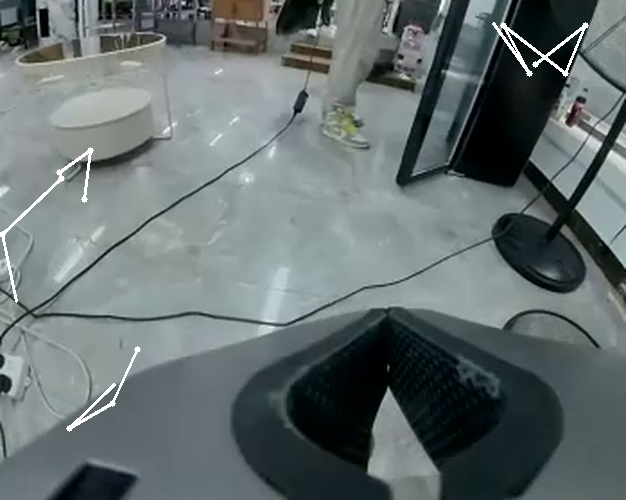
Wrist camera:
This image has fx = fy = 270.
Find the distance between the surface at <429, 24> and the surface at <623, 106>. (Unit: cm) 302.6 centimeters
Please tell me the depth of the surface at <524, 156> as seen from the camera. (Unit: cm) 101.2 centimeters
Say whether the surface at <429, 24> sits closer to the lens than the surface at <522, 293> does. no
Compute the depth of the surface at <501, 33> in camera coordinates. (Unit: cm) 66.3 centimeters
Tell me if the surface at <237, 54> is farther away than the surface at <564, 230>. yes
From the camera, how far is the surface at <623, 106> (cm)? 39.0 centimeters
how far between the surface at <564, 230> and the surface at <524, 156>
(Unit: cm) 42.1 centimeters
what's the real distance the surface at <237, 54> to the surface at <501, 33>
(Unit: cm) 291.0 centimeters
